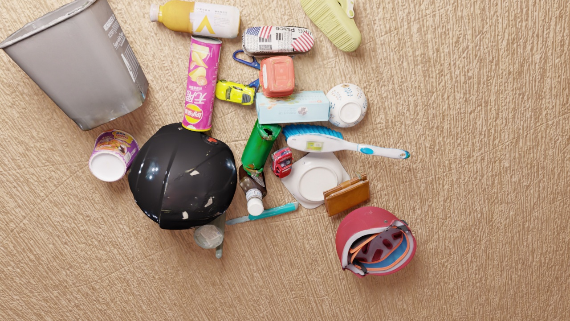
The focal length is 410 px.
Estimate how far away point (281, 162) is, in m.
1.03
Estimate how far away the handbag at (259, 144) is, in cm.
101.3
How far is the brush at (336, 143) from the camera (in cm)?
104.0
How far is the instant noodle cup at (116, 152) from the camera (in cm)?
99.4
